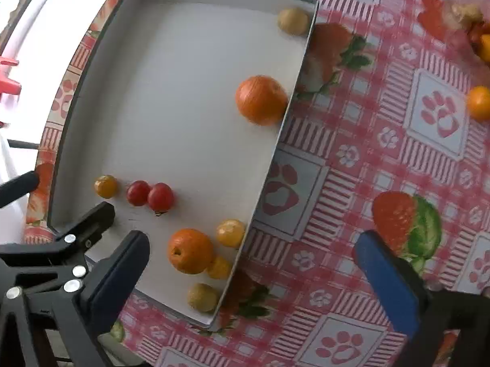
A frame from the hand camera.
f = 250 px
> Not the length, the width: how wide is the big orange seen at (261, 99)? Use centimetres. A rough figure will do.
4 centimetres.
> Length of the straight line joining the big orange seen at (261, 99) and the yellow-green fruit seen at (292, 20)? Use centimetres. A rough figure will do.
9 centimetres.
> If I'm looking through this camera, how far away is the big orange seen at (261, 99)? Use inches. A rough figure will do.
7 inches.
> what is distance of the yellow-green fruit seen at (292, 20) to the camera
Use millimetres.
192 millimetres.
